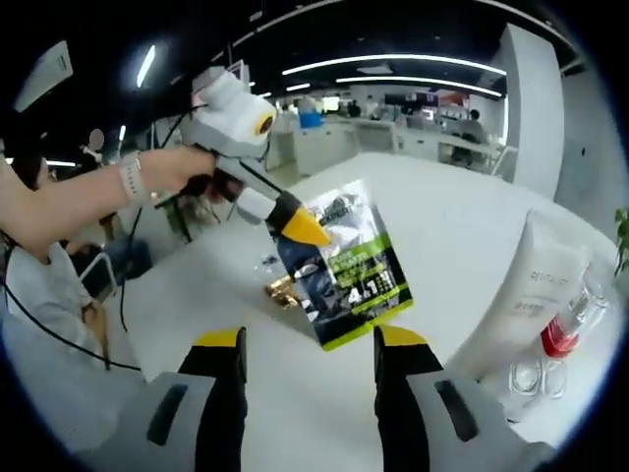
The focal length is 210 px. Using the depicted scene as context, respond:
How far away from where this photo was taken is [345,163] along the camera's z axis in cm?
83.3

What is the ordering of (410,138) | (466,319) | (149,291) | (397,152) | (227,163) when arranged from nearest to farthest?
(227,163) < (466,319) < (149,291) < (397,152) < (410,138)

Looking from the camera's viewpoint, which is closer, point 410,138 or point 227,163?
point 227,163

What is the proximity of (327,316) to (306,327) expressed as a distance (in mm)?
37

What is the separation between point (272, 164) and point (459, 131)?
3205mm

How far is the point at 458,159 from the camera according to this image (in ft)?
7.411

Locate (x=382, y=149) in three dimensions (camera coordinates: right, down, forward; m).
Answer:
(0.670, -0.818, 1.752)

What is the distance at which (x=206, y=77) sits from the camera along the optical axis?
12.8cm

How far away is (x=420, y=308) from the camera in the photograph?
0.228 m

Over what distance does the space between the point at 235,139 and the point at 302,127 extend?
2977 mm

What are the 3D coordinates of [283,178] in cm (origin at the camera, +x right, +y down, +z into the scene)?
(-41.6, -88.4, 303.3)

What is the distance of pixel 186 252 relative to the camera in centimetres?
38.4

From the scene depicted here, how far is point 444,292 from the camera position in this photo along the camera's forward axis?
0.240m

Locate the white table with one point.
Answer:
(463, 216)

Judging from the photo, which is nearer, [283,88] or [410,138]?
[410,138]

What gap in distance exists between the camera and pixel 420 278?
269 millimetres

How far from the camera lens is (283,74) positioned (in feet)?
12.700

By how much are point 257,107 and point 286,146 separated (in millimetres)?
3377
